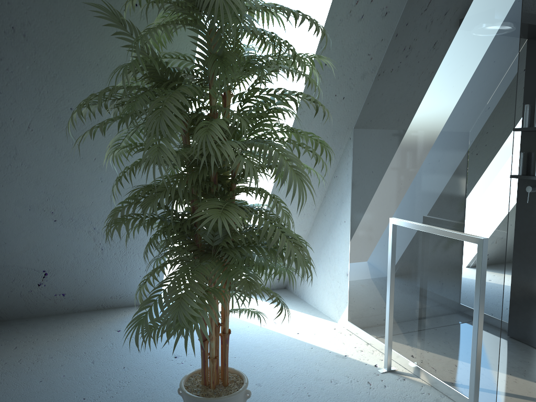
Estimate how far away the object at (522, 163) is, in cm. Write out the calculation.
Edges: (523, 152), (522, 175)
True size ≈ 14.6 cm
Size in pixels = √((523 - 522)² + (175 - 152)²) = 23 px
Focal length ≈ 460 px
Distance from the camera = focal length × true size / size in pixels = 460 × 14.6 / 23 = 292.0 cm
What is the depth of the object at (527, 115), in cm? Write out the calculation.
Edges: (527, 104), (525, 127)
True size ≈ 14.8 cm
Size in pixels = √((527 - 525)² + (127 - 104)²) = 23 px
Distance from the camera = focal length × true size / size in pixels = 460 × 14.8 / 23 = 296.0 cm
